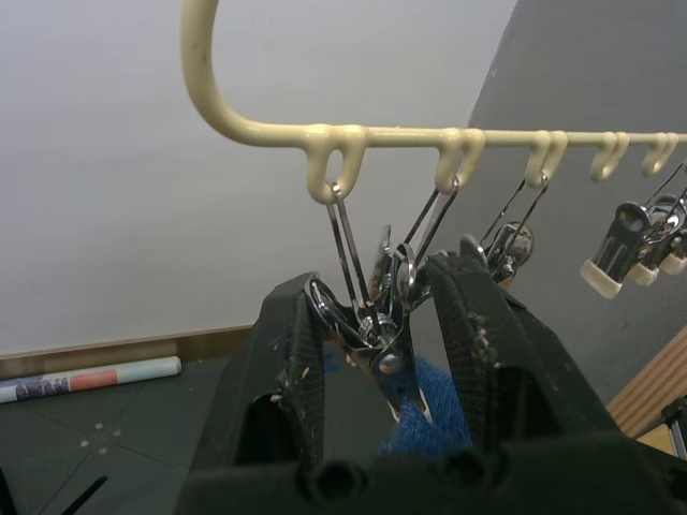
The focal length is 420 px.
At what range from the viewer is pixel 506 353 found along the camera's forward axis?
0.067 metres

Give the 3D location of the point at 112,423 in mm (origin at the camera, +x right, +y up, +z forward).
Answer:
(-496, -358, 883)

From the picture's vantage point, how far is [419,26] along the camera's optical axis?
31.47 inches

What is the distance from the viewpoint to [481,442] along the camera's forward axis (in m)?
0.071

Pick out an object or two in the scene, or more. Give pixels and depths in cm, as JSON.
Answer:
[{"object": "clip", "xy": [376, 327], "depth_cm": 10.4}]

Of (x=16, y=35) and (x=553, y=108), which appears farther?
(x=553, y=108)

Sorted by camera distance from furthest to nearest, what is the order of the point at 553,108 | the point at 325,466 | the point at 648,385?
the point at 553,108
the point at 648,385
the point at 325,466

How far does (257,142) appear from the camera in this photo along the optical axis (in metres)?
0.098

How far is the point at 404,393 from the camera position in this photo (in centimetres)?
10.4

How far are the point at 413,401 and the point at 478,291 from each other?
38 mm

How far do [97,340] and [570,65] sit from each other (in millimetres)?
1112

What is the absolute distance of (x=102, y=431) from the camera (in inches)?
34.08

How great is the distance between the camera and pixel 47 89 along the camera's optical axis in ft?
2.035

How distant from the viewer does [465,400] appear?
7.6 cm

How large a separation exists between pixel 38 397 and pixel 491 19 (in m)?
1.227

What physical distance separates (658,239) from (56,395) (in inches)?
42.77

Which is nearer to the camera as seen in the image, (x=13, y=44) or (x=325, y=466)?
(x=325, y=466)

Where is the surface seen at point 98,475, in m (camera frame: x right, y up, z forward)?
(-0.480, -0.428, 0.804)
